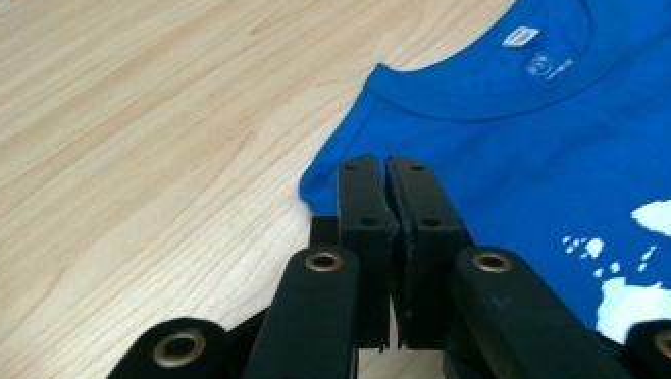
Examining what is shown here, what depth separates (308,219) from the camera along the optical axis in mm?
205

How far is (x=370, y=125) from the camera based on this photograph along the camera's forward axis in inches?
8.64

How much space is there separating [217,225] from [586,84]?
7.46 inches

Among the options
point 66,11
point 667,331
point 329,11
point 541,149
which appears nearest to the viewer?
point 667,331

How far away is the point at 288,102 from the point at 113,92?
0.110 meters

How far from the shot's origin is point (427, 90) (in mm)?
224

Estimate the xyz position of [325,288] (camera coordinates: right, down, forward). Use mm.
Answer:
(-2, 16, 70)

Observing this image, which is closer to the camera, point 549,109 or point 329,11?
point 549,109

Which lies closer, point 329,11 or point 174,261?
point 174,261

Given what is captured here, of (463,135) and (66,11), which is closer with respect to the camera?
(463,135)

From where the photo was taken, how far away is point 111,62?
0.277m

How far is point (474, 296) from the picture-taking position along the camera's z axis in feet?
0.224

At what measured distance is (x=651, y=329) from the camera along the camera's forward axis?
0.199 feet

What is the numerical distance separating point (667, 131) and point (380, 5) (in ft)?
0.540

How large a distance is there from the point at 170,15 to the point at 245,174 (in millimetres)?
140

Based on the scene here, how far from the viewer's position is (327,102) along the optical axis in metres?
0.236

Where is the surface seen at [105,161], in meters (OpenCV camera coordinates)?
(-0.124, -0.015, 0.241)

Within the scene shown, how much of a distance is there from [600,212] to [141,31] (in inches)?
11.06

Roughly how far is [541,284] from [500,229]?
0.402 ft

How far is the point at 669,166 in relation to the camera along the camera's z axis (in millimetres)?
187

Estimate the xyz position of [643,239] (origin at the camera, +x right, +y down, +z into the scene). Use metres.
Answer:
(0.125, 0.020, 0.175)

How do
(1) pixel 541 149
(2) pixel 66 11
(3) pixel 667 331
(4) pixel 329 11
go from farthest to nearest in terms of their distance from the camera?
(2) pixel 66 11
(4) pixel 329 11
(1) pixel 541 149
(3) pixel 667 331

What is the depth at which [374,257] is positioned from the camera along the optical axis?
0.087 metres
